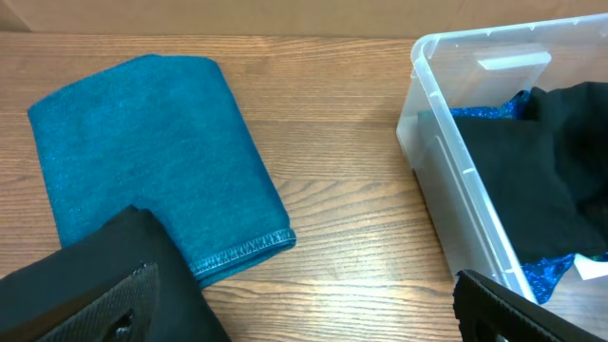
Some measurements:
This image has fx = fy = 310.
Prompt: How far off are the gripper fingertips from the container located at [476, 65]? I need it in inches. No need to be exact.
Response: 14 in

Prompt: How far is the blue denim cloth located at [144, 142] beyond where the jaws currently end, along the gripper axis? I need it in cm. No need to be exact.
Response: 26 cm

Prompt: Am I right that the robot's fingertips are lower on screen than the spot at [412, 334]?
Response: no

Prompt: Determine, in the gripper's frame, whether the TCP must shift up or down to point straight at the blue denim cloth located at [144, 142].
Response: down

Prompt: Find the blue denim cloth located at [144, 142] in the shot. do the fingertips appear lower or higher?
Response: lower

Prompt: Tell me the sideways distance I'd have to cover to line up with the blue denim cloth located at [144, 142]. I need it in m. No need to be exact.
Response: 0.18 m left

